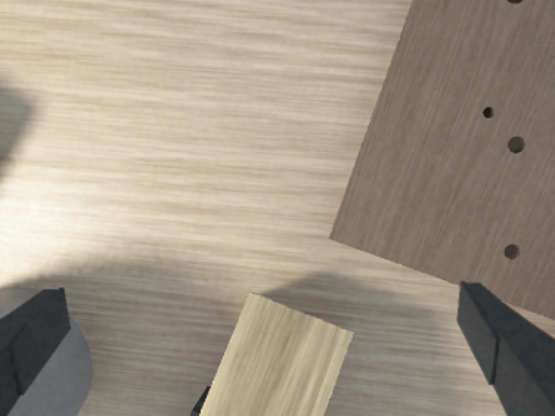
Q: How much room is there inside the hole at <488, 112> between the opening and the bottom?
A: About 0.01m
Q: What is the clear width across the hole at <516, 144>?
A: About 0.01m
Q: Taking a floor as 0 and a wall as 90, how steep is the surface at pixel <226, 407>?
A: About 24°
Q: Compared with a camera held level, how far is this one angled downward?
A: About 75°
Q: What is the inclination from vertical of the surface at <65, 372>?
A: About 6°
